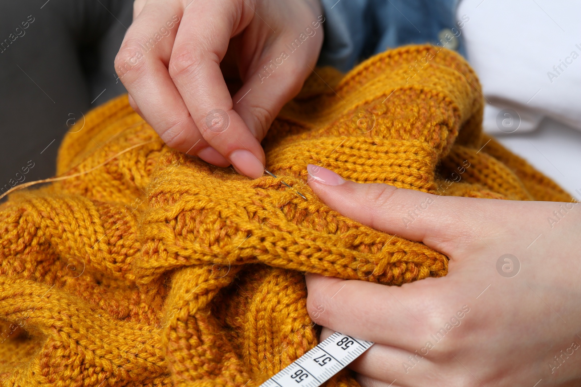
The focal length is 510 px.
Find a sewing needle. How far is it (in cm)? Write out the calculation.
Position in the image: (283, 182)
Endpoints: (264, 169), (307, 199)
Apparent size = sqrt((307 - 264)**2 + (199 - 169)**2) = 52 px
Actual size ~ 1.9 cm
Depth = focal length * actual size / apparent size = 510 * 1.9 / 52 = 18.6 cm
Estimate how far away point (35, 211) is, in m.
0.19
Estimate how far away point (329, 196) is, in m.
0.18
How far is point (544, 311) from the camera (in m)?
0.16
